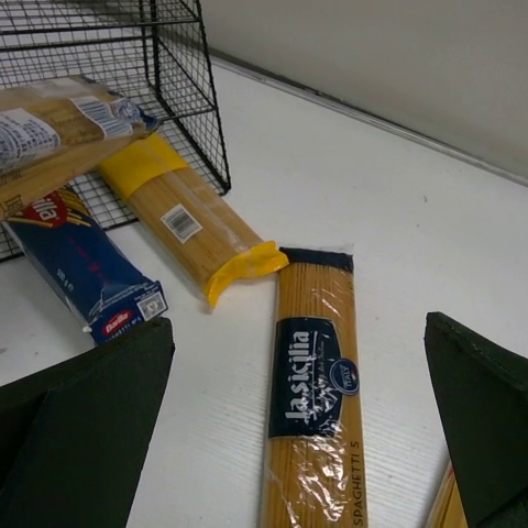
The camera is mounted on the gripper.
Hey, the place where the dark-blue label at pixel x=312, y=378 is: how would the dark-blue cardboard Barilla spaghetti box at pixel x=63, y=241 have to move to get there, in the camera's left/right, up/down and forward/back?
(a) 201 millimetres left, then 110 millimetres down, then 2 millimetres forward
(b) 201 millimetres right, then 110 millimetres up, then 2 millimetres forward
(c) 201 millimetres left, then 110 millimetres up, then 2 millimetres forward
(d) 201 millimetres right, then 110 millimetres down, then 2 millimetres forward
(d)
Fingers open to 30 millimetres. Is the dark-blue label too wide for them?
(a) No
(b) Yes
(b)
